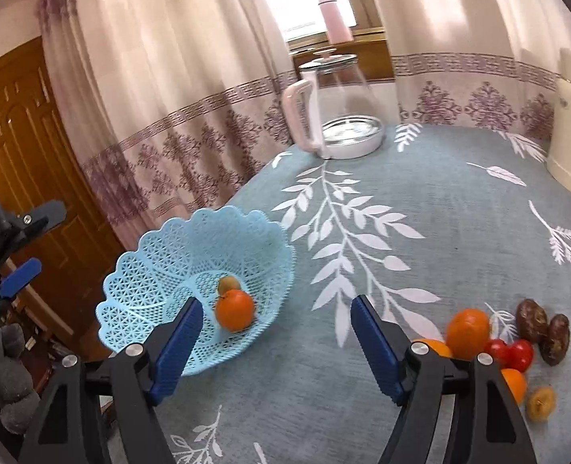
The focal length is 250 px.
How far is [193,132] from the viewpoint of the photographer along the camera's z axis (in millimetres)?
755

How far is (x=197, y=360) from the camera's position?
18.7 cm

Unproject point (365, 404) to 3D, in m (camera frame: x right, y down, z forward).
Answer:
(0.060, 0.126, 0.141)

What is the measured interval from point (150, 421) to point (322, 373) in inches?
6.24

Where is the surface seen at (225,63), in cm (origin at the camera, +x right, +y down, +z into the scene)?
(-16.6, -48.5, 57.1)

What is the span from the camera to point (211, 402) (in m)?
0.169

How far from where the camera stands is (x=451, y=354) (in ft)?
0.438

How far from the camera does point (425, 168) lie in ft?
1.119

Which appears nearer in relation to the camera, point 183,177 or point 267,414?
point 267,414

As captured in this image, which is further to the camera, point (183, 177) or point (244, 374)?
point (183, 177)

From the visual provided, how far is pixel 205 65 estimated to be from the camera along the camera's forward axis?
1.968 feet

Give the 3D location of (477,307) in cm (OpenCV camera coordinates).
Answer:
(17.3, 6.7, 16.4)

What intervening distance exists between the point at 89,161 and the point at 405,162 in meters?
1.527

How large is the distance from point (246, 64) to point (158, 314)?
0.637 metres

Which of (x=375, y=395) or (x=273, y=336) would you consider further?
(x=273, y=336)

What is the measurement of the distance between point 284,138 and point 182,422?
68.6cm

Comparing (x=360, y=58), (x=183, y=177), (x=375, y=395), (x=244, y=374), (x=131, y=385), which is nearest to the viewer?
(x=131, y=385)

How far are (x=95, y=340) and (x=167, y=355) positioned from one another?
1.847m

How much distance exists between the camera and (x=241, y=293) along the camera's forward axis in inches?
8.48

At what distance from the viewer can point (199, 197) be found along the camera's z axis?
1077mm

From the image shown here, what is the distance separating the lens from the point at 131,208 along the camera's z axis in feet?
4.128

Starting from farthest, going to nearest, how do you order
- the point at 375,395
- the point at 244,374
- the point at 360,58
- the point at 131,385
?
the point at 360,58 → the point at 244,374 → the point at 375,395 → the point at 131,385

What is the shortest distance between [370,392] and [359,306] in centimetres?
9.9
